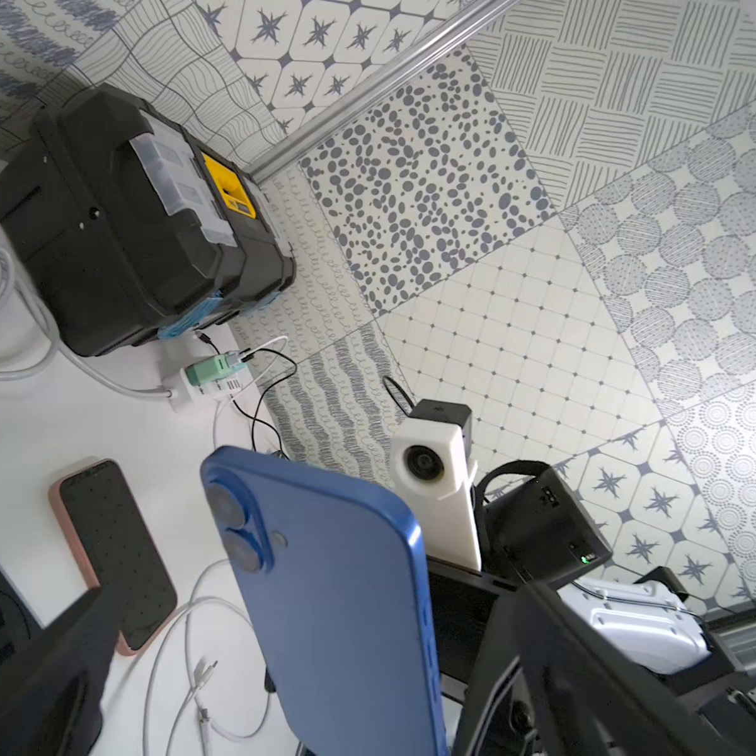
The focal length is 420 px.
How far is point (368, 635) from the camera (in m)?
0.136
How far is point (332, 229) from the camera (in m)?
0.770
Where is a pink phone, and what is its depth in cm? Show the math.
Pixel: (99, 518)
Edge pixels: (78, 471), (154, 637)
Span in pixels = √((154 - 78)² + (637 - 471)²) = 183 px
Actual span ≈ 14.1 cm
Depth = focal length × actual span / span in pixels = 420 × 14.1 / 183 = 32.4 cm
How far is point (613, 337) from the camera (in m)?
0.664
